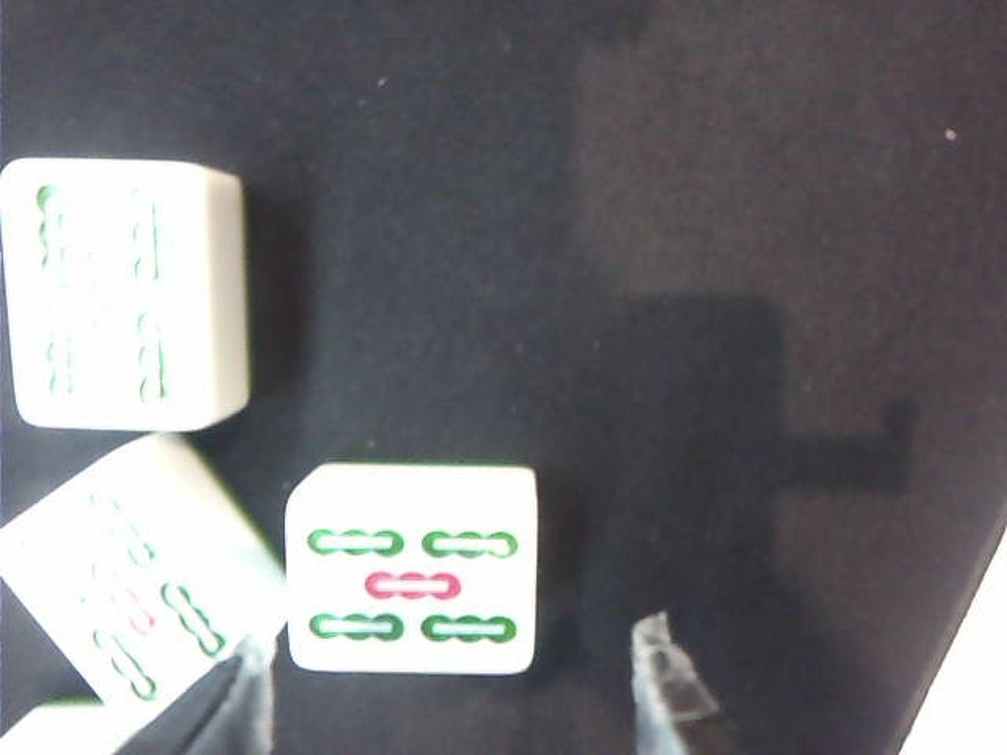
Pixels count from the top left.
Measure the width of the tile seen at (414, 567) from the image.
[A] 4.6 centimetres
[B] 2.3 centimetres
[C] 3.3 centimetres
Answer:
A
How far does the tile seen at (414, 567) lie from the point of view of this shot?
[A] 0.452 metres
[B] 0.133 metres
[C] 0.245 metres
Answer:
B
